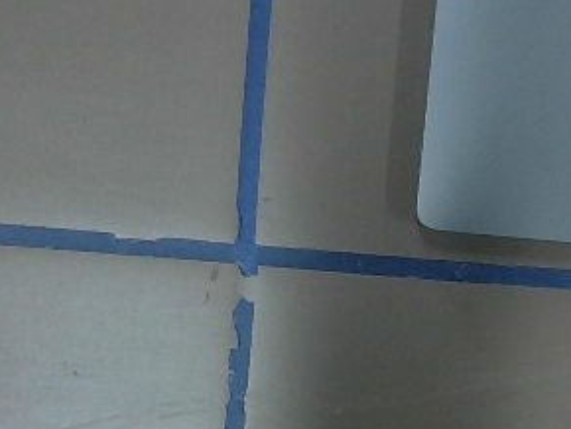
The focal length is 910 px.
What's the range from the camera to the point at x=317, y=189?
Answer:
446 millimetres.
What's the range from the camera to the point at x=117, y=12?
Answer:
448 millimetres.
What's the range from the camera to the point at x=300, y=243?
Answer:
446 millimetres.
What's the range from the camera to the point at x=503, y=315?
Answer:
443 millimetres.
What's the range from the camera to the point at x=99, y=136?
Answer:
449 millimetres.
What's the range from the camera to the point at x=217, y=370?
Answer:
449 millimetres.
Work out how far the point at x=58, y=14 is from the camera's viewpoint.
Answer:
449 millimetres.
